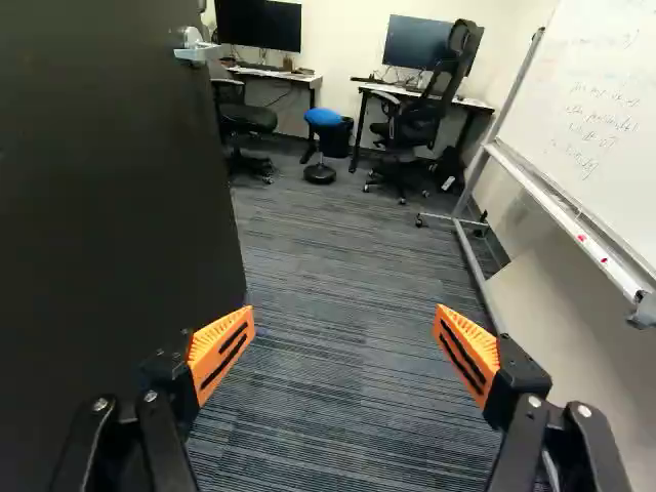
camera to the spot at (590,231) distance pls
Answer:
2.6 feet
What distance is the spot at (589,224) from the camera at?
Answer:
2.6 feet
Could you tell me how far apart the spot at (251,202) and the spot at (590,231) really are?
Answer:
6.4 feet
